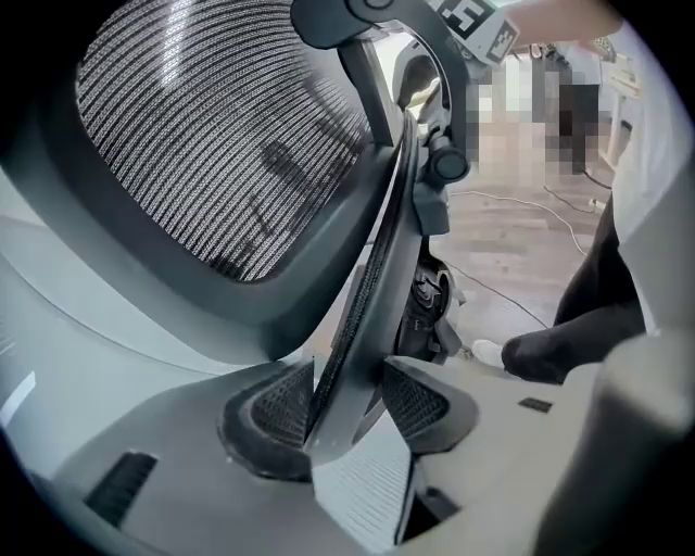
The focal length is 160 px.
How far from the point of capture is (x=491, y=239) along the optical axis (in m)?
0.895

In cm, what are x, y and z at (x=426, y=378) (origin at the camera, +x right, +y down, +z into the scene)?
(3.5, 4.6, 6.3)

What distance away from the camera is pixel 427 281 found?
326mm

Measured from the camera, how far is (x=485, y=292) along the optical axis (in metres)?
0.811

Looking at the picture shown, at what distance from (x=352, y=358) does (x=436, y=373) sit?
4.5 cm

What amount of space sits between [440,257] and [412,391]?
1.222m

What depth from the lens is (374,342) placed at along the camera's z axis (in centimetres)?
9.6

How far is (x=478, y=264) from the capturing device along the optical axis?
0.898 metres

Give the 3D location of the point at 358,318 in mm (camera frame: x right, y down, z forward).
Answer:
(6, 24, 94)

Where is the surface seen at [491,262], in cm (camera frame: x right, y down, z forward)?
(91.4, -9.6, 84.7)

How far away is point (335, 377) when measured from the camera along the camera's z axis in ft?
0.269

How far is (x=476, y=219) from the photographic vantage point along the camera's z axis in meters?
1.018

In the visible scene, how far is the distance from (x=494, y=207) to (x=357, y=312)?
1508 mm

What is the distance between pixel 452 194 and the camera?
124.0 cm

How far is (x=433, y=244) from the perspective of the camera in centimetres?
116.5
